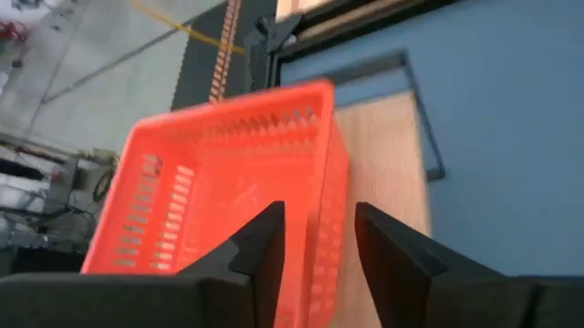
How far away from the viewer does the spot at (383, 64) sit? 356 millimetres
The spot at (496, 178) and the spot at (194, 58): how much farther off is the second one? 2027 millimetres
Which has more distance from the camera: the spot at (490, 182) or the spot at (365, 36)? The spot at (365, 36)
